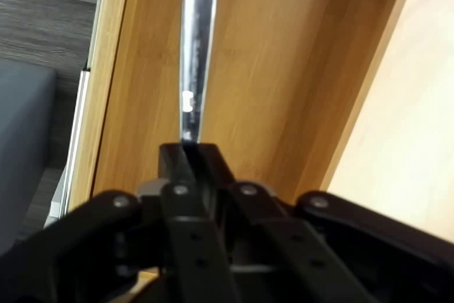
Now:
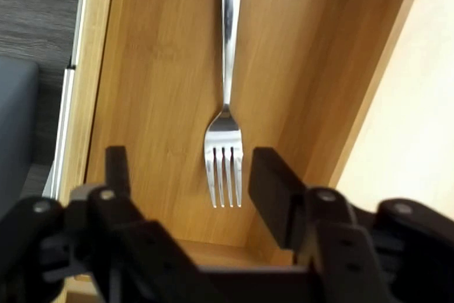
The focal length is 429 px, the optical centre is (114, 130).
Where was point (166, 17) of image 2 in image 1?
[175, 27]
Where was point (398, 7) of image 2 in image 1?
[384, 24]
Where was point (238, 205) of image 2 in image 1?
hidden
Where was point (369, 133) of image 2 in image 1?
[365, 142]
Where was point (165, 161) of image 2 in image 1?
hidden
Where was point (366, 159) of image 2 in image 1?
[362, 166]
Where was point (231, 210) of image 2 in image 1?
hidden
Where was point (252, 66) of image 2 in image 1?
[253, 74]
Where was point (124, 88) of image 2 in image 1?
[135, 91]
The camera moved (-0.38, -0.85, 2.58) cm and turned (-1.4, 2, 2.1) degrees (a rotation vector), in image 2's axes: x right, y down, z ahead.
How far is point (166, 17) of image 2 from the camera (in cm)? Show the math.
Match in image 1: (175, 27)
Lens distortion: small
Corrected for the turn = (175, 27) rotated by (1.4, -2, -2.1) degrees = (156, 14)
Shift in x = 156 - 166 = -10 px
Pixels from centre = 156 - 114 = 42 px
Depth = (focal length * move right - pixels from centre * move ahead) / shift = (429 * (-0.38) - 42 * 2.58) / (-10) = (-163.02 - 108.36) / (-10) = -271.38 / (-10) = 27.1 cm
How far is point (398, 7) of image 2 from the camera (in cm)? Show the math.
Match in image 1: (384, 24)
Lens distortion: small
Corrected for the turn = (384, 24) rotated by (1.4, -2, -2.1) degrees = (361, 6)
Shift in x = 361 - 398 = -37 px
Pixels from centre = 361 - 114 = 247 px
Depth = (focal length * move right - pixels from centre * move ahead) / shift = (429 * (-0.38) - 247 * 2.58) / (-37) = (-163.02 - 637.26) / (-37) = -800.28 / (-37) = 21.6 cm
